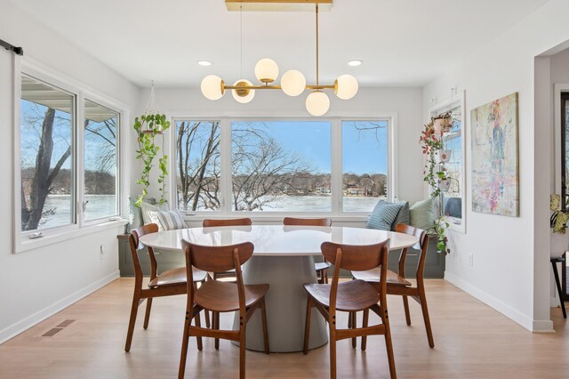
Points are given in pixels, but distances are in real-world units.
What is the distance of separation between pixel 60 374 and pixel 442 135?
13.7 feet

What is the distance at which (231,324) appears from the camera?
9.48ft

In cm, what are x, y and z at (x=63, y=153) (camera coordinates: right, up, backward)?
(-206, 34, -334)

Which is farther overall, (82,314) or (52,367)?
(82,314)

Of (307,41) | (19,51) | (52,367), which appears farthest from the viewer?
(307,41)

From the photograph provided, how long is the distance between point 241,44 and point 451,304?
3105 millimetres

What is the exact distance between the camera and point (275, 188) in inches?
195

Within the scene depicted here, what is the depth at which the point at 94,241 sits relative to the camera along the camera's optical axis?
3.78m

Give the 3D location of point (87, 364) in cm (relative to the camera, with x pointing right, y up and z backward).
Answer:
(-123, -109, -225)

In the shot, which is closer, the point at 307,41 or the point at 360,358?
the point at 360,358

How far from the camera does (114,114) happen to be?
4.34m

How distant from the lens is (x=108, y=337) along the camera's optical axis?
8.64 feet

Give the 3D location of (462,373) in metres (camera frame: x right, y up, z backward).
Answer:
(1.06, -1.09, -2.13)

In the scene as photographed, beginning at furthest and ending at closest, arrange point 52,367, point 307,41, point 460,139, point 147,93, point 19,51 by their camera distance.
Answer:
1. point 147,93
2. point 460,139
3. point 307,41
4. point 19,51
5. point 52,367

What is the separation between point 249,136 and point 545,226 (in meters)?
3.46

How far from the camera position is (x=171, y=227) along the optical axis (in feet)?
13.8

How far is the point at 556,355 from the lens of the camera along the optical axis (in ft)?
7.75

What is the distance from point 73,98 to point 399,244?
328cm

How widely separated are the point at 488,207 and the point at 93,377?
3337 millimetres

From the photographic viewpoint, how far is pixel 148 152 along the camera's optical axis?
181 inches

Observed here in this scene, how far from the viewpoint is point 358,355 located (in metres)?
2.36

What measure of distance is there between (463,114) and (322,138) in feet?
5.91

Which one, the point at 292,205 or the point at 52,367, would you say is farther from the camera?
the point at 292,205
